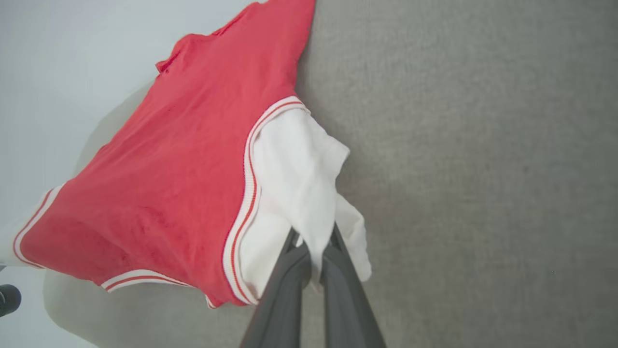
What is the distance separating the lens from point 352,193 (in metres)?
0.178

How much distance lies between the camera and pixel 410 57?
0.190 m

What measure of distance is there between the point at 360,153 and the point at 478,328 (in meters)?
0.127

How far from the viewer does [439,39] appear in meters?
0.185

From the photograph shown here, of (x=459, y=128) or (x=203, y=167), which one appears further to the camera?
(x=203, y=167)

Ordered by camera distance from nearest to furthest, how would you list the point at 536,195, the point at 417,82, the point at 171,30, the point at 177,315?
the point at 536,195 < the point at 417,82 < the point at 177,315 < the point at 171,30

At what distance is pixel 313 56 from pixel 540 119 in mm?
191

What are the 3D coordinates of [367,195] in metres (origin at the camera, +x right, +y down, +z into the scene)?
(0.043, 0.016, 0.173)

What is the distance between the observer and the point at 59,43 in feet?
1.855

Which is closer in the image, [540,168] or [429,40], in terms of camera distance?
[540,168]

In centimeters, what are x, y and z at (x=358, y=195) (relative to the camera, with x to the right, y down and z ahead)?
(3.7, 1.6, 17.6)

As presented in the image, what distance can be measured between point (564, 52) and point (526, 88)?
0.115 feet

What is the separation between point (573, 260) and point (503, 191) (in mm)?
46

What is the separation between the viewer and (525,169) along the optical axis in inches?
5.24

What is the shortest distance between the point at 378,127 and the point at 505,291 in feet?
0.412

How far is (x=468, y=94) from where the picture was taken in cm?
16.0

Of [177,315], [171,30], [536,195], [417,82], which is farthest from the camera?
[171,30]

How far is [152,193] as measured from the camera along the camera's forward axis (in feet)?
0.825

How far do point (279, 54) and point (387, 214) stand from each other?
0.184 meters

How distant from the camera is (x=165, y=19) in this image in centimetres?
53.1

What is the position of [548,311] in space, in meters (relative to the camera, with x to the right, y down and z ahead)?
(0.122, 0.071, 0.114)

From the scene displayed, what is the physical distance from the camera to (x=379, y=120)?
18.4 centimetres

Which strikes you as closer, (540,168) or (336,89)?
(540,168)
